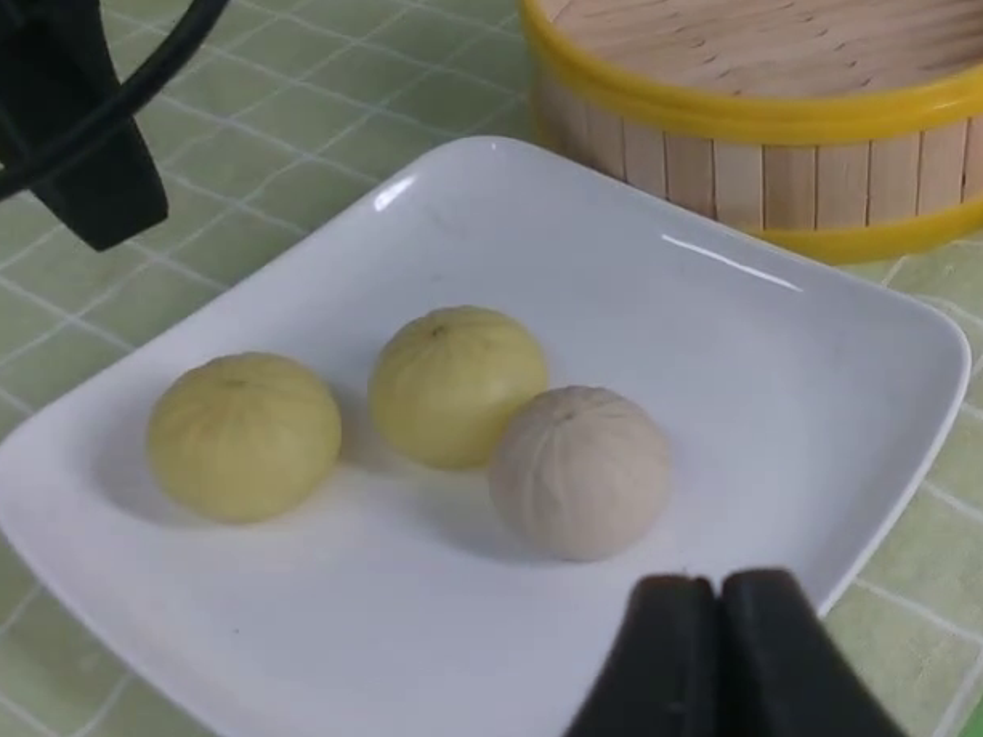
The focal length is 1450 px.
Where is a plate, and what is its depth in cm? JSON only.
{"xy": [371, 641], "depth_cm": 40.5}
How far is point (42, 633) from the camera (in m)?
0.420
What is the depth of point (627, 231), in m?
0.527
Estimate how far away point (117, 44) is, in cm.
68.2
